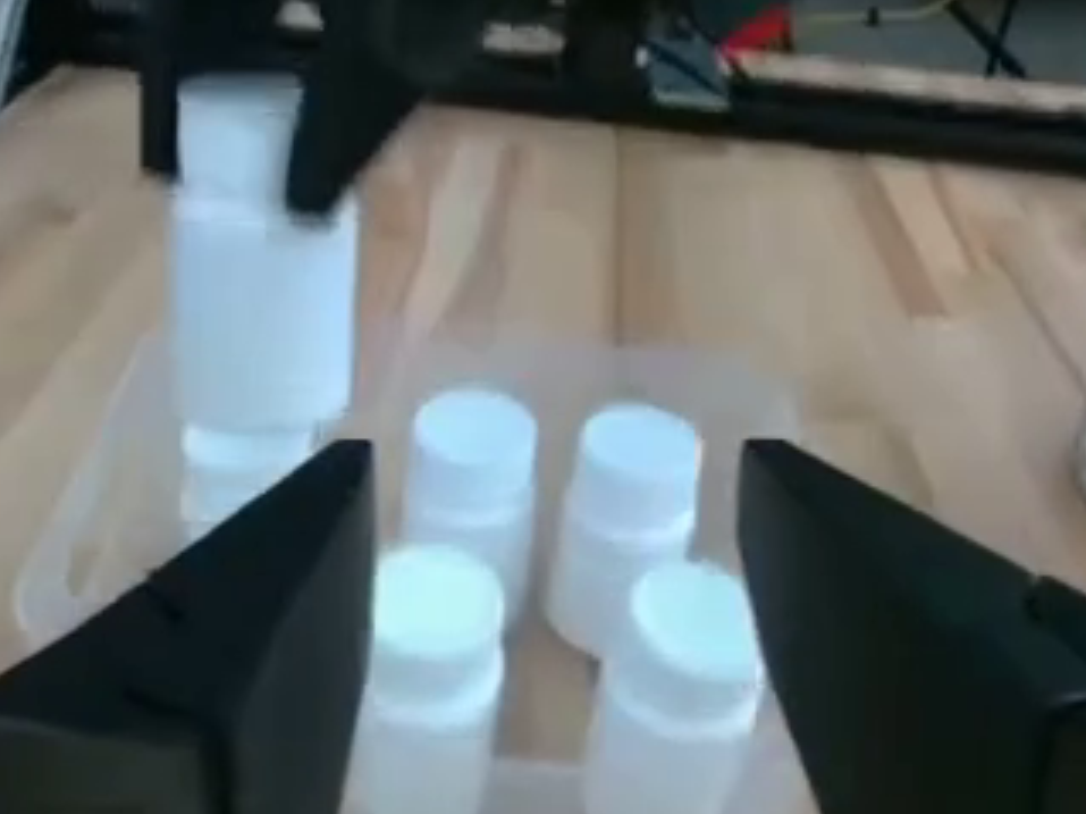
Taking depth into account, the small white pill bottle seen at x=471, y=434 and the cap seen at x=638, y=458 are 48 millimeters apart.
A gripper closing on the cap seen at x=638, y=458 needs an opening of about 33 millimeters.
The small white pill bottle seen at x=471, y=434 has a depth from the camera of 317 millimeters.
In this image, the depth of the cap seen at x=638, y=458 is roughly 314 millimeters.
